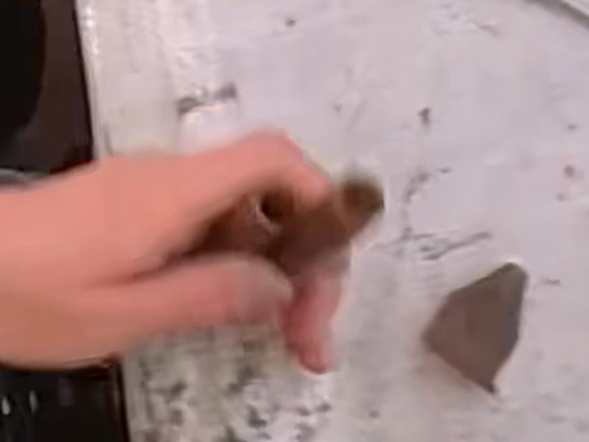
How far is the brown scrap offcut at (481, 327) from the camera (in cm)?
32.5
